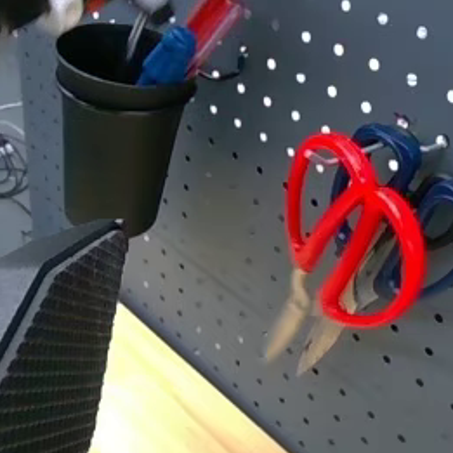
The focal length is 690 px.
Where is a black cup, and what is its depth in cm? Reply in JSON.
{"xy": [118, 124], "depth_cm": 36.6}
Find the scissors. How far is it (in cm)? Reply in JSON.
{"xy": [382, 203], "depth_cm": 29.0}
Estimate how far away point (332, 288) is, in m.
0.33
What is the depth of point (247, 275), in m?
0.47
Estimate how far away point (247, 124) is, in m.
0.41
